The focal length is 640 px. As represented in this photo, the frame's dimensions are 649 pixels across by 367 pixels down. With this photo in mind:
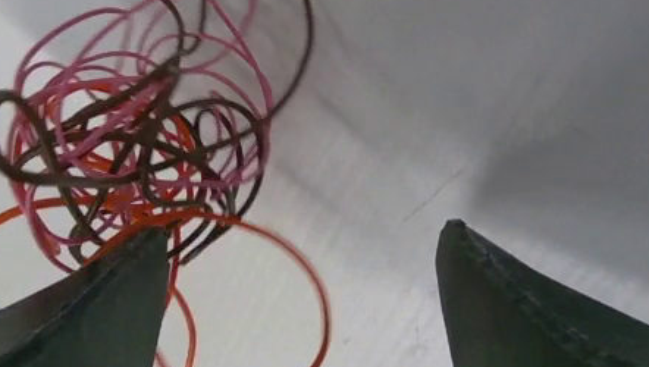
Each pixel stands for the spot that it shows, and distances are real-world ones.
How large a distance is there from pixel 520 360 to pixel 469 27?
0.078 meters

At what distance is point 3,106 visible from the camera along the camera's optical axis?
0.255m

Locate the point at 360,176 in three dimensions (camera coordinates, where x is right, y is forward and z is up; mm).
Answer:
(10, 175, 2)

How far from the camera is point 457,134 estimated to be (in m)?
0.155

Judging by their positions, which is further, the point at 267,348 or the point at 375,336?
the point at 267,348

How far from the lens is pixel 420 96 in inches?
6.13

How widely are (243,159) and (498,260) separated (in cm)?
9.6

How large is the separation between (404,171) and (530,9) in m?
0.052

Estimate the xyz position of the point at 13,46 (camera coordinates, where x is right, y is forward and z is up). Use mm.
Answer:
(-118, 235, 52)

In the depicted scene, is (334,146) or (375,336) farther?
(375,336)

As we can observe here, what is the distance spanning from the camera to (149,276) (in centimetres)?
12.9

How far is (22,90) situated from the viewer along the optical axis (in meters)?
0.243

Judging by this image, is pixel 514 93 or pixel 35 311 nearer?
pixel 35 311

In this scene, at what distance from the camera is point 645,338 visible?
0.271 feet

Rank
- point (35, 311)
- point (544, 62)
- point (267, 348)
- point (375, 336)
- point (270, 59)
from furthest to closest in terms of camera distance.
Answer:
1. point (267, 348)
2. point (375, 336)
3. point (270, 59)
4. point (544, 62)
5. point (35, 311)

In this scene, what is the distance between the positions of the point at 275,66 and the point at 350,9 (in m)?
0.030

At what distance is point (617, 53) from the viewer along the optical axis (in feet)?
0.423

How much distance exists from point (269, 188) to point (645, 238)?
0.103m

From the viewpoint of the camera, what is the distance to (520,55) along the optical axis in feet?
0.457

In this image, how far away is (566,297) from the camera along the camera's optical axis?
0.325 feet

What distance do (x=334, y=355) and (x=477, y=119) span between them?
0.099 metres

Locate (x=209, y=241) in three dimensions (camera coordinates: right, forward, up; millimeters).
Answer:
(-40, 217, -20)

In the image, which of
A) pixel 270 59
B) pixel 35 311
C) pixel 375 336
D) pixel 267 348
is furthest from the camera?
pixel 267 348
